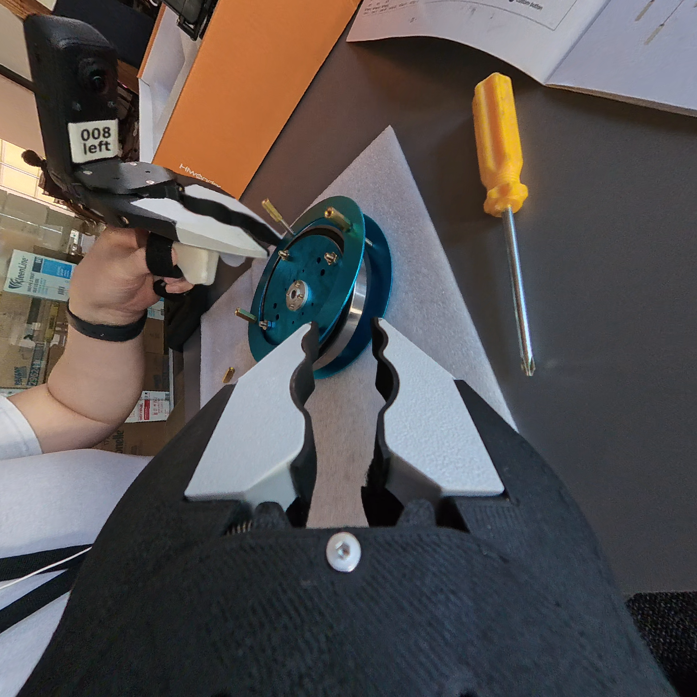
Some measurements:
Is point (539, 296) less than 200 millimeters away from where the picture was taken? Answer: yes
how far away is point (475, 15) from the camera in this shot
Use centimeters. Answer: 14.8 centimeters
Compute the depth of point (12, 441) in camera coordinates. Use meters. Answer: 0.318 meters
